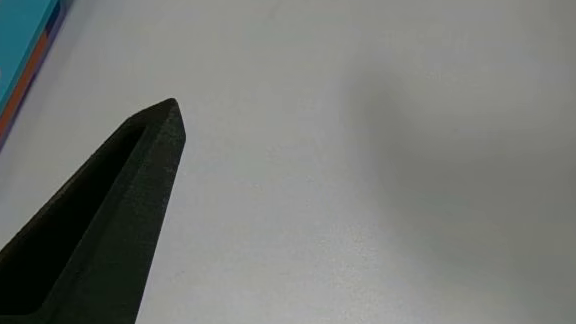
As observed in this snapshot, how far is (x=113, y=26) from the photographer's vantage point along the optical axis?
0.25 m

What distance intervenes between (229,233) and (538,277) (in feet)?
0.35

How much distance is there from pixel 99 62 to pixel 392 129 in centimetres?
11.3

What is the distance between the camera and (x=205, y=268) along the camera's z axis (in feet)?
0.78

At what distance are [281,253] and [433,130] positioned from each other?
67 mm

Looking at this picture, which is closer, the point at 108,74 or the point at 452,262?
the point at 452,262

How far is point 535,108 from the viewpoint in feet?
0.69

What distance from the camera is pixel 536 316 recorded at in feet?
0.67

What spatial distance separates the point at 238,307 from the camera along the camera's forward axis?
23.2cm

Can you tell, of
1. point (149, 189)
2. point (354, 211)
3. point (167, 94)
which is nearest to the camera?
point (149, 189)

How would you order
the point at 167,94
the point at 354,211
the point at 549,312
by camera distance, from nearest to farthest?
the point at 549,312 < the point at 354,211 < the point at 167,94

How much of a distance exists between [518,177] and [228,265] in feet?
0.34

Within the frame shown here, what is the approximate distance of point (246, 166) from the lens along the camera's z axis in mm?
235

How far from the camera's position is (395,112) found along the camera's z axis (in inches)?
8.73

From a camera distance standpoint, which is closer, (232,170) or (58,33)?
(232,170)

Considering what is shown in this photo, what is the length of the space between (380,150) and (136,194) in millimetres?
129

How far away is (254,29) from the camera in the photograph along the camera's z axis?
0.782 ft

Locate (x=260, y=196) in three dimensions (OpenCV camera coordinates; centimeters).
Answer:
(-0.9, 1.2, 23.3)

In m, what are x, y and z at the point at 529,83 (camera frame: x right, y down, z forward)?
(0.081, -0.026, 0.210)

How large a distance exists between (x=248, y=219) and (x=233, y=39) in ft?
0.21

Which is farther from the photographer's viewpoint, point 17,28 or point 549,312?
point 17,28

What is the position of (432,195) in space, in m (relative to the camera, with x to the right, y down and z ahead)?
(0.049, 0.011, 0.216)

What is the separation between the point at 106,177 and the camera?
10.6cm
